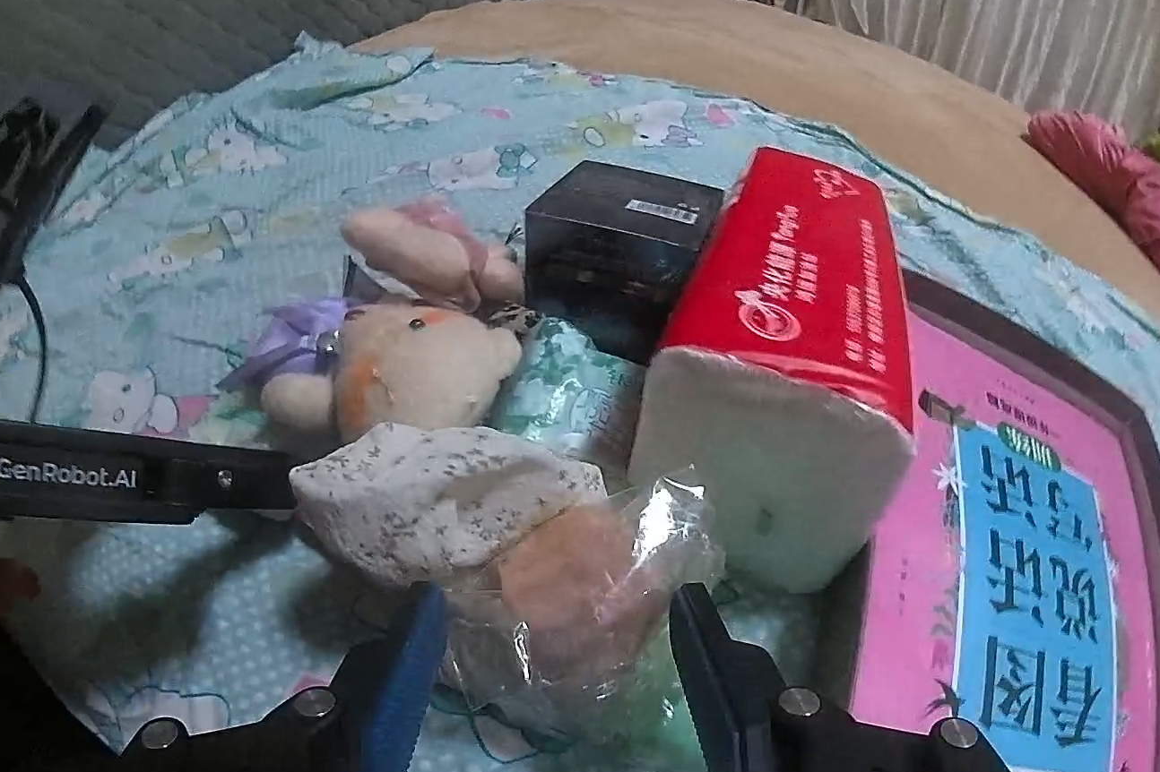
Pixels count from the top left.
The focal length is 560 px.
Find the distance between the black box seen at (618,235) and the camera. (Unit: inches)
8.1 inches.
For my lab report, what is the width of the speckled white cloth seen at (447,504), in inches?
1.4 inches.
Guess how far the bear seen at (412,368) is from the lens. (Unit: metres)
0.145 metres.
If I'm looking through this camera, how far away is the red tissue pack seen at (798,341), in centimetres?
13.0 centimetres.
